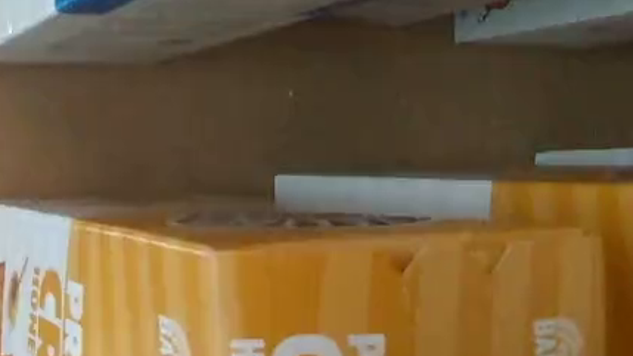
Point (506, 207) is 13.7 cm above the shelf.
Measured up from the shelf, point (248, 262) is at 21.5 cm.
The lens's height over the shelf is 33.1 cm.
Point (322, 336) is 21.9 cm above the shelf.
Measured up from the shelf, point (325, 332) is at 21.9 cm.
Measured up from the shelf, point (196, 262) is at 20.6 cm.
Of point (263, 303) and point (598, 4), point (598, 4) is lower.
